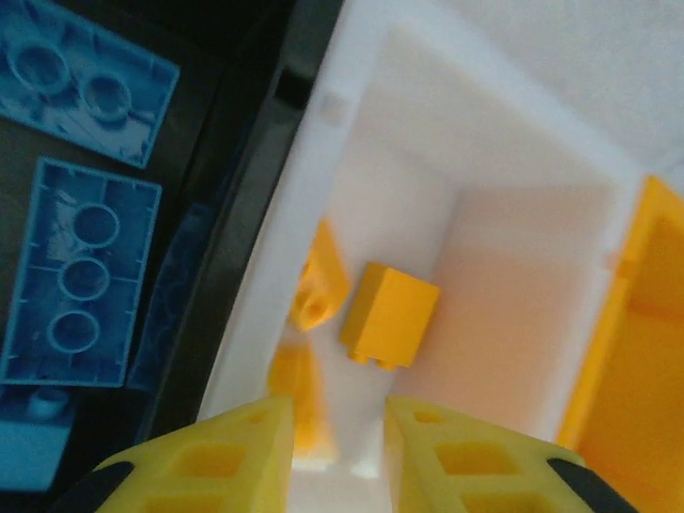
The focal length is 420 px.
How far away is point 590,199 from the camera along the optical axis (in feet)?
0.479

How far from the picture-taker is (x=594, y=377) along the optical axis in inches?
5.68

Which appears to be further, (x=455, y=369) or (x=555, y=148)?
(x=455, y=369)

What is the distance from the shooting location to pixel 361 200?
18.1 cm

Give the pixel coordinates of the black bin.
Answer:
(230, 140)

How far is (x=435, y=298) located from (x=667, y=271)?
121 millimetres

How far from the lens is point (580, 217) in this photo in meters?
0.148

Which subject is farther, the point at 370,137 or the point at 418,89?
the point at 370,137

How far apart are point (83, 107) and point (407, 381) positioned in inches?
6.54

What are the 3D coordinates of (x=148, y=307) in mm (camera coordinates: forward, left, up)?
(133, 60, -16)

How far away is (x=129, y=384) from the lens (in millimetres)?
126

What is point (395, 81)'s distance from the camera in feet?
0.390

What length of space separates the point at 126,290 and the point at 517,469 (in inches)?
4.46

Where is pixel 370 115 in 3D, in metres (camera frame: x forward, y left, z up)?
(0.150, -0.012, 0.051)

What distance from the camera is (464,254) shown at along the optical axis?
0.191m

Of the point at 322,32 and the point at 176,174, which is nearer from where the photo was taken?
the point at 322,32

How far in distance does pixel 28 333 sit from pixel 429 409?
0.366ft

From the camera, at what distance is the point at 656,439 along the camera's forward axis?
0.690 ft

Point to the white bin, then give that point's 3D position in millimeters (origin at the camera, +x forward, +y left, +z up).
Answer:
(502, 268), at (171, -68, -4)
